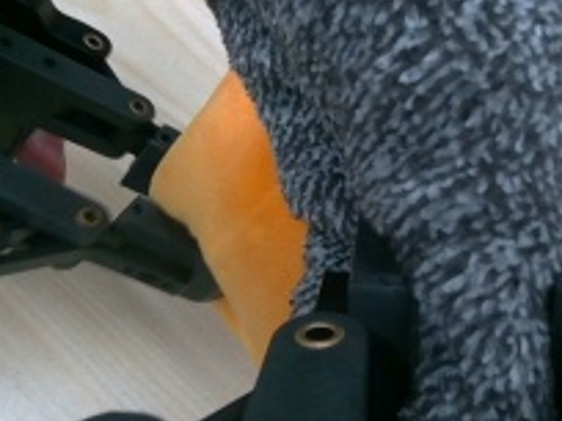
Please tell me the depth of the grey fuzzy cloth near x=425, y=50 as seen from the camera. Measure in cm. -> The grey fuzzy cloth near x=425, y=50 sits about 7.0 centimetres away.
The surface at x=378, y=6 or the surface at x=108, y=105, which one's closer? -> Going with the surface at x=378, y=6.
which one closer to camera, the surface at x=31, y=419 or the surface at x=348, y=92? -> The surface at x=348, y=92 is nearer.
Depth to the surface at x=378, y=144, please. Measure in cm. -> About 7.6 centimetres from the camera.
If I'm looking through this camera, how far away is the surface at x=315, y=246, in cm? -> Depth: 9.7 centimetres.
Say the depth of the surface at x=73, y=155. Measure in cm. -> It's about 25.2 centimetres away.
